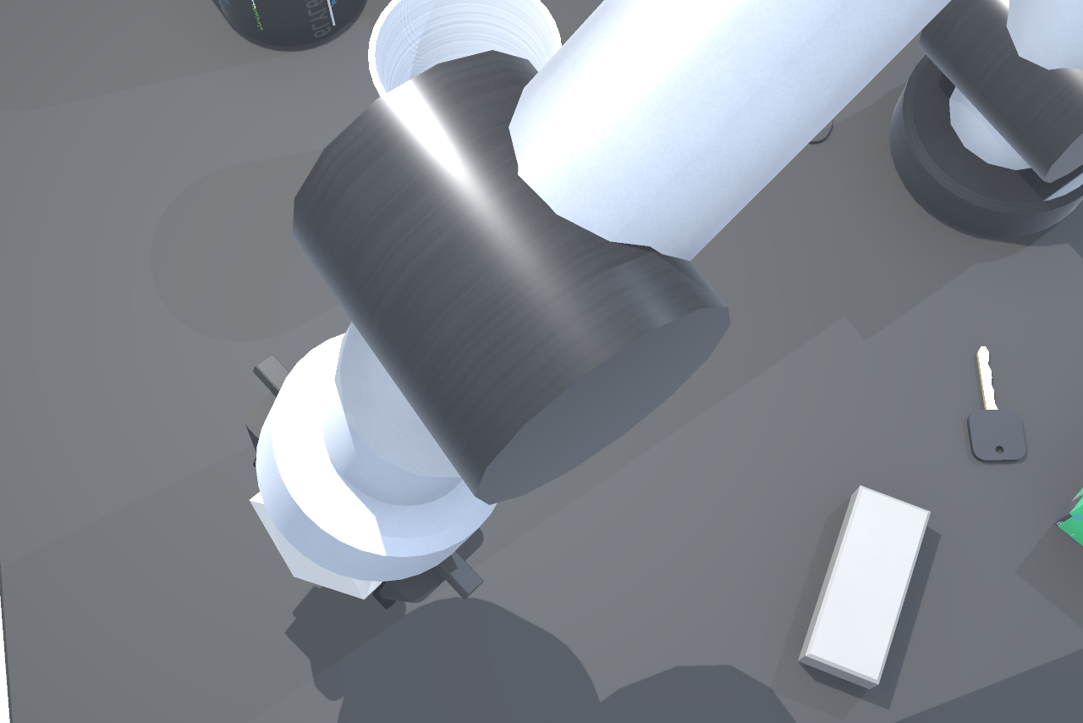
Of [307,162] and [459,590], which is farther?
[307,162]

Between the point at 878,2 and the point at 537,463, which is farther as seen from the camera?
the point at 537,463

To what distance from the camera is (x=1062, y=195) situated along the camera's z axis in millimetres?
660

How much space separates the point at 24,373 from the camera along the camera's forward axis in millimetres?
661

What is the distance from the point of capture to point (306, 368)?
1.483ft

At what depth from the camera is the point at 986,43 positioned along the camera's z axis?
0.601 m

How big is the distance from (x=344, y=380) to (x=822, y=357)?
0.335 m

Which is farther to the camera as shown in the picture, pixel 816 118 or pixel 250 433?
pixel 250 433

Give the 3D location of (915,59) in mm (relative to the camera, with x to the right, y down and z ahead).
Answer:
(204, -165, 727)

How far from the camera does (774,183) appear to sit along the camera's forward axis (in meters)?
0.700

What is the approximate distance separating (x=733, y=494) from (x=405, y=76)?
257 millimetres

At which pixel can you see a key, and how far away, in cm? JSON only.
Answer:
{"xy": [993, 423], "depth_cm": 65.1}

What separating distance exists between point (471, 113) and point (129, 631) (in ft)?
1.258

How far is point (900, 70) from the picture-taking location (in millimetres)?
724

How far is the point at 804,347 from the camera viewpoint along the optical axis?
26.31 inches

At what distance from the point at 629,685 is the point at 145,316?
0.302m

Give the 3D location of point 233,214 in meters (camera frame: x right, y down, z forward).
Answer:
(-0.160, -0.076, 0.692)

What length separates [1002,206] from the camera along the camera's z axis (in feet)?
2.163
